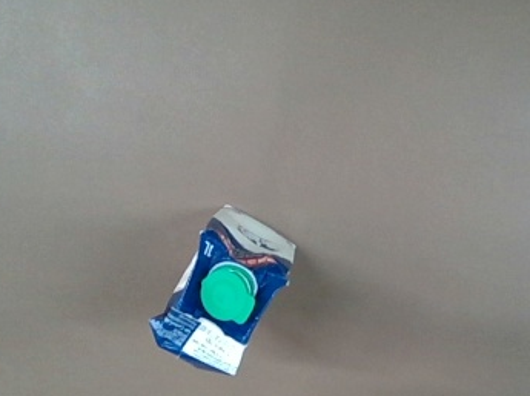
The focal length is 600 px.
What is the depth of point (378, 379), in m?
0.563
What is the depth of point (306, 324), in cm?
55.6
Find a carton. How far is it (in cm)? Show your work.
Position in the image: (228, 292)
Endpoints: (187, 270), (264, 315)
Size in pixels = √((264 - 187)² + (315 - 270)²) = 89 px
True size ≈ 5.5 cm
Distance from the camera = focal length × true size / size in pixels = 600 × 5.5 / 89 = 37.1 cm
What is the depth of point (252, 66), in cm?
52.2
